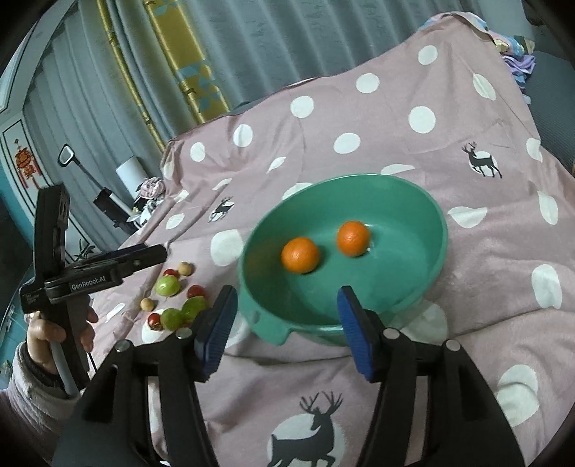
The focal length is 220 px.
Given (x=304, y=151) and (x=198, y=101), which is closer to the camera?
(x=304, y=151)

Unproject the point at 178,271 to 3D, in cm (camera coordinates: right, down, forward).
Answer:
(-21.8, 7.2, 39.1)

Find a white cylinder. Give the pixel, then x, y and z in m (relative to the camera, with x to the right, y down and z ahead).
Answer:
[130, 172], at (-0.969, -0.377, 1.055)

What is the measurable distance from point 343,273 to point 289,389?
0.146 m

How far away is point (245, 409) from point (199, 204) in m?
0.556

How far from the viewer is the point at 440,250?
13.8 centimetres

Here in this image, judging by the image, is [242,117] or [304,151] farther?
[242,117]

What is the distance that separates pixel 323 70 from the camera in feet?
2.670

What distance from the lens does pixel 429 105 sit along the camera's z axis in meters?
0.367

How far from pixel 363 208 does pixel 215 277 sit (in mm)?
253

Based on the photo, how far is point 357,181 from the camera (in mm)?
267

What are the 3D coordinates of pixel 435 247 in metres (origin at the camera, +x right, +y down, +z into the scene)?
(0.134, 0.012, 0.170)

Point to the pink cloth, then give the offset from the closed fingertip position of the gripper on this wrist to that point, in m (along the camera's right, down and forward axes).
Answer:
(395,119), offset (0.255, -0.314, 0.303)

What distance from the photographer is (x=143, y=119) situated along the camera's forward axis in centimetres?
100.2

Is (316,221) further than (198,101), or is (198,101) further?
(198,101)

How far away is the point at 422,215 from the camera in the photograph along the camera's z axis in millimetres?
200

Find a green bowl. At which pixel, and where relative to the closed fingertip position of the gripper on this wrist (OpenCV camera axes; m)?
(424,259), offset (0.143, -0.010, 0.073)

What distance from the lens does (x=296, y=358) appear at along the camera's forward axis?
191 millimetres

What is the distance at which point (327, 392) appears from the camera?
15.4cm

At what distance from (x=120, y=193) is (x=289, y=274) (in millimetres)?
1776
